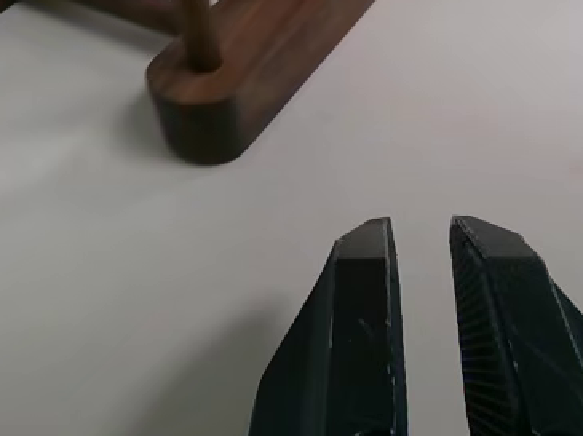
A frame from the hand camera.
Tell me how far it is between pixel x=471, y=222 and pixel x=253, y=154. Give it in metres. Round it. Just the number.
0.09
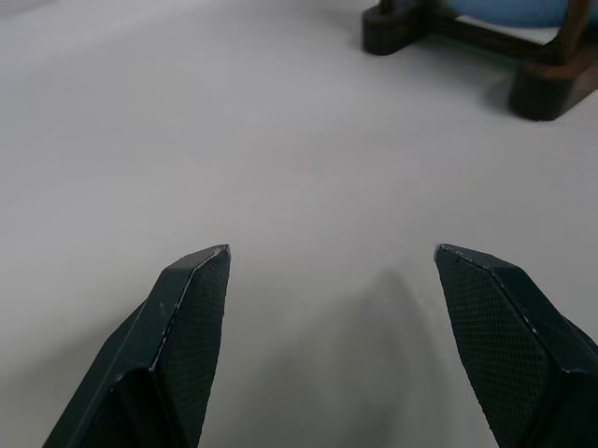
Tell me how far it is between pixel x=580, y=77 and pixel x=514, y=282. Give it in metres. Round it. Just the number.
0.13
